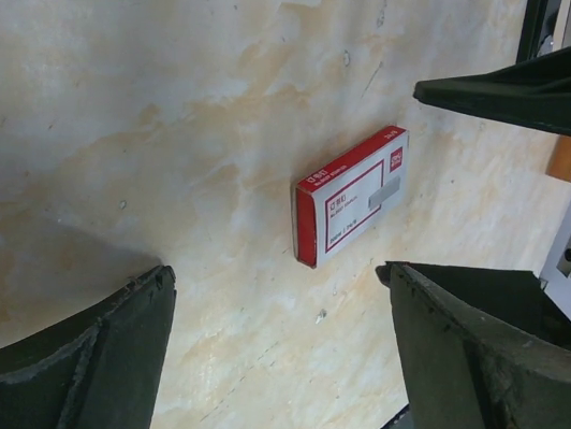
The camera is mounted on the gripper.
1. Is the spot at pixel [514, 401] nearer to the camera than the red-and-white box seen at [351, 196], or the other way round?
spot at pixel [514, 401]
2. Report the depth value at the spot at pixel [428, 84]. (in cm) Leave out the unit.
17.0
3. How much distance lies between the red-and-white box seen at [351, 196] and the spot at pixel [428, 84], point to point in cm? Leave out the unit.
5.3
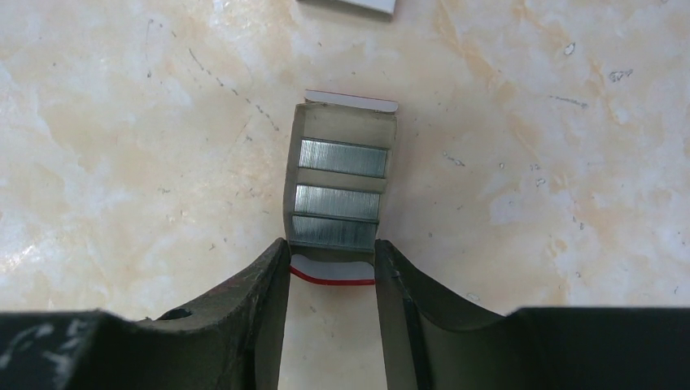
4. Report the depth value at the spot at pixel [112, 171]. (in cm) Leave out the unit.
14.7
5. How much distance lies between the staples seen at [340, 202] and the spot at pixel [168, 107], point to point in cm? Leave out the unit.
8.2
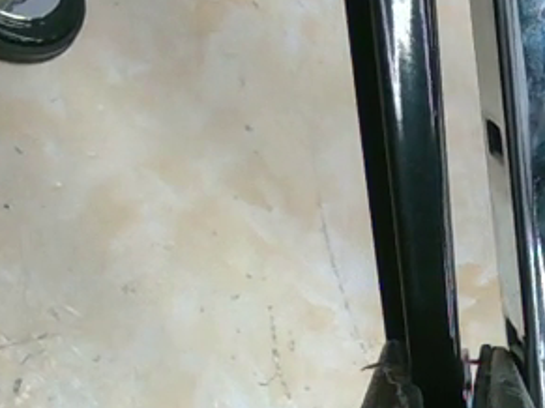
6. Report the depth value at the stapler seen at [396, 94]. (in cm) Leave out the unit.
10.2
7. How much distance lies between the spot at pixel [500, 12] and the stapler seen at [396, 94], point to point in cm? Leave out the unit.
2.5
